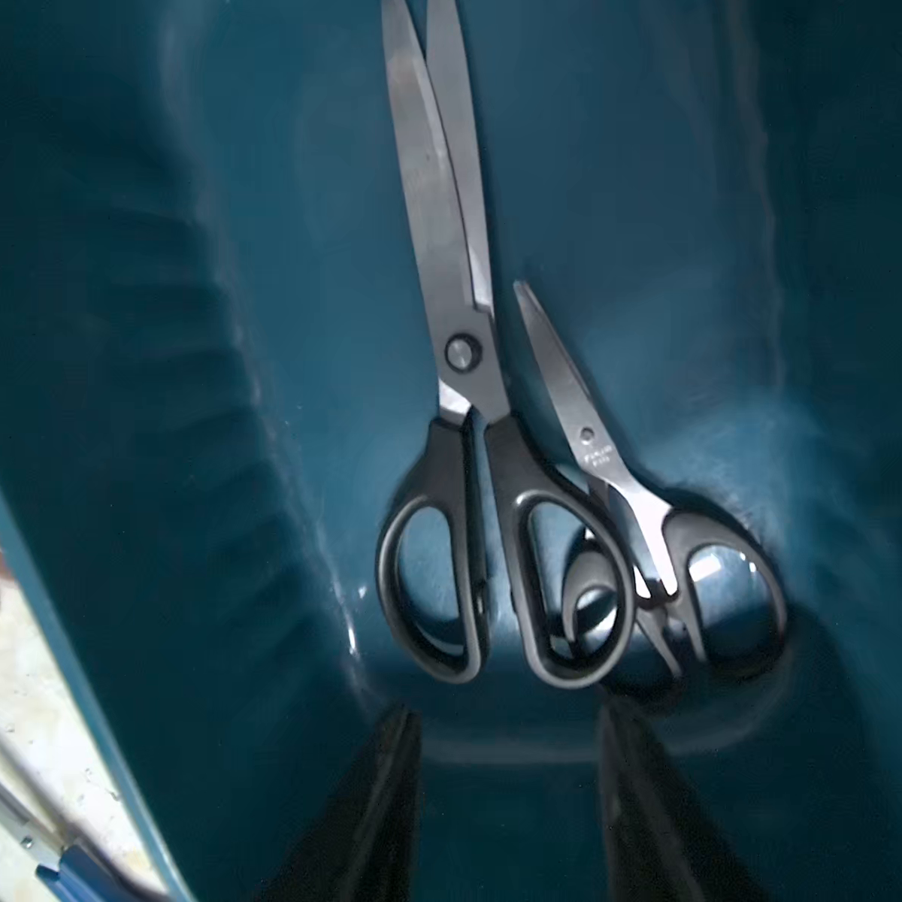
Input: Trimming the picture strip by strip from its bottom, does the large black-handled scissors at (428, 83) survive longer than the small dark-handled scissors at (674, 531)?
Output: yes
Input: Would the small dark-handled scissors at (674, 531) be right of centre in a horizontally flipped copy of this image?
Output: no
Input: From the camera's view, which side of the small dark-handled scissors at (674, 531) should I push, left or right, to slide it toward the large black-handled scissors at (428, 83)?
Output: right
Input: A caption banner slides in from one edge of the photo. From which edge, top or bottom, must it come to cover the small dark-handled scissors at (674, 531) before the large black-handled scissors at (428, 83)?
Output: bottom
